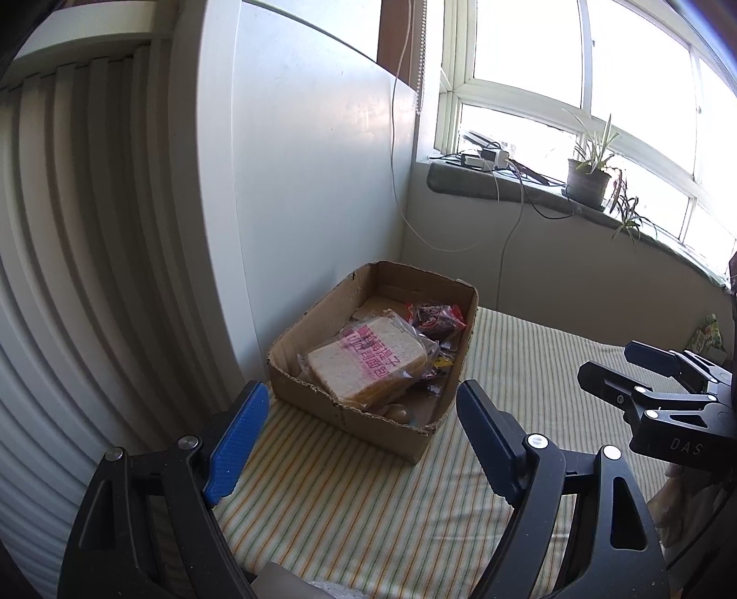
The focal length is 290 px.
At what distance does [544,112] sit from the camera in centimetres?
99.4

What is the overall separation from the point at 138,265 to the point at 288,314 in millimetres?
190

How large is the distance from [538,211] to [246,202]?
0.698m

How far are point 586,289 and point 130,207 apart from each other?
973 mm

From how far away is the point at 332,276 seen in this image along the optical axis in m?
0.437

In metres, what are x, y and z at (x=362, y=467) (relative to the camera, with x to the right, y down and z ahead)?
(-0.004, 0.148, 0.223)

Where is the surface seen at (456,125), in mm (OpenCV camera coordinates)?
(439, -865, 1185)

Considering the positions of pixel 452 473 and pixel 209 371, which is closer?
pixel 452 473

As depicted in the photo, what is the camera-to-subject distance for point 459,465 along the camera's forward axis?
226 mm

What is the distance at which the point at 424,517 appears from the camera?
0.181 meters

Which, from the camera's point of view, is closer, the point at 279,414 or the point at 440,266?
the point at 279,414

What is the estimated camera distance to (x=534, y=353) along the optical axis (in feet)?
1.207

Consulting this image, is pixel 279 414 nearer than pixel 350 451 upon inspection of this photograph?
No

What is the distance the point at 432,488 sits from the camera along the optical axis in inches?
8.11

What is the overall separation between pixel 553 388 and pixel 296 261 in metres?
0.369

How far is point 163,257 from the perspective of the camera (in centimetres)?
21.8

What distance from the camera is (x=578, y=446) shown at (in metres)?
0.232
